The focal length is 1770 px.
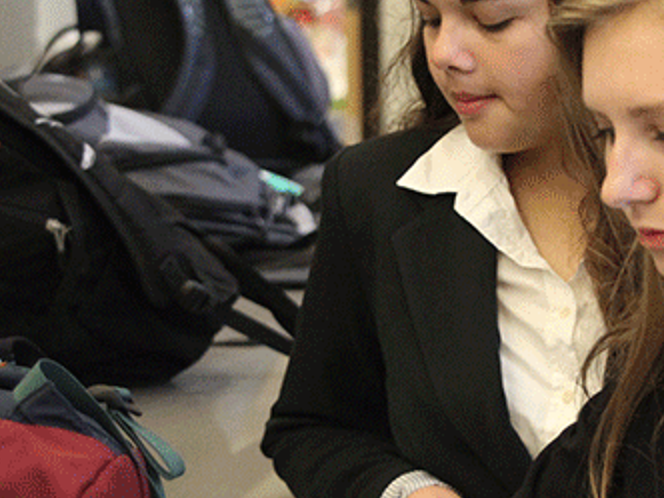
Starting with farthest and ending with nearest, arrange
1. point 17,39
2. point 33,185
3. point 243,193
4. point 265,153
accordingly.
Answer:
point 17,39 → point 265,153 → point 243,193 → point 33,185

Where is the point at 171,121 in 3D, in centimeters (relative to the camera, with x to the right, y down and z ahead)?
(-28, -22, 308)

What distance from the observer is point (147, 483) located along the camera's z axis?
4.11 ft

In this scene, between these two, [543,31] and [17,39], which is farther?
[17,39]

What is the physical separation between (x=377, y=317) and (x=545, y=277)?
0.58 ft

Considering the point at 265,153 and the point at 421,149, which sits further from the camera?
the point at 265,153

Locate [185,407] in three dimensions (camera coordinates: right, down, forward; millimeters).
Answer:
(-179, 192, 2152)

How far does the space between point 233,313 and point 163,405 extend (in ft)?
0.46

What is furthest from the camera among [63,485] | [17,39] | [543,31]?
[17,39]

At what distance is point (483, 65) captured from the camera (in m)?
1.60

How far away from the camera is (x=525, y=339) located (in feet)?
5.43

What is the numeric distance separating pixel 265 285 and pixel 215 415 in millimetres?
197

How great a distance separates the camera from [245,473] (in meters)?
1.86

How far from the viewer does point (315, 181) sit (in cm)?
343

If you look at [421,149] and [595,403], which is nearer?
[595,403]

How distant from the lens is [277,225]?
2.81 meters

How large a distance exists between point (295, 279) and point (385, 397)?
845 millimetres

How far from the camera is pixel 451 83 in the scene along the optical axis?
1624mm

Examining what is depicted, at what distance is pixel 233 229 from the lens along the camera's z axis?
8.97ft

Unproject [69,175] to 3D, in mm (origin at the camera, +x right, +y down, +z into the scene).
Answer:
(-309, -86, 2110)

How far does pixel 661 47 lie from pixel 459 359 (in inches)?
22.0

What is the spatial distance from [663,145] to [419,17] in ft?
2.14

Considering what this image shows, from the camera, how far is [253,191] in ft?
9.19
